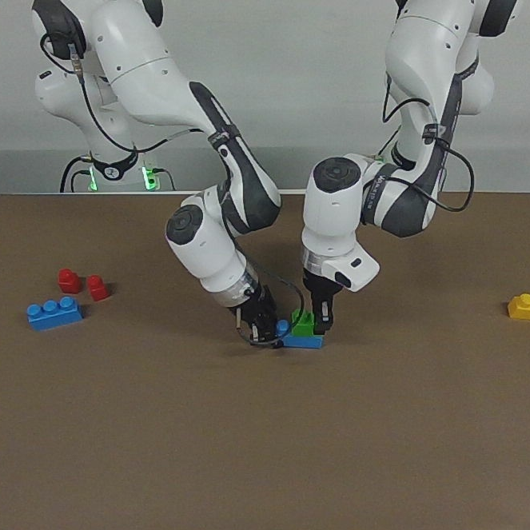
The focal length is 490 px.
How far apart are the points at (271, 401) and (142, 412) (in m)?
0.238
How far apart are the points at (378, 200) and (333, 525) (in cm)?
52.7
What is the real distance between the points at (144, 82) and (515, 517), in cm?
91.5
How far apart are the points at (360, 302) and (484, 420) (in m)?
0.330
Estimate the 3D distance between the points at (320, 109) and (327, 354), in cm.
111.4
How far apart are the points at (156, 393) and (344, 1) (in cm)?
127.9
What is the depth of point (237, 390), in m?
0.935
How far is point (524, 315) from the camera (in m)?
1.029
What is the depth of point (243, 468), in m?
0.850
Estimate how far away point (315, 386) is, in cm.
94.3
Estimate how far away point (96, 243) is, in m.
1.137
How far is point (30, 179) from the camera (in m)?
1.968
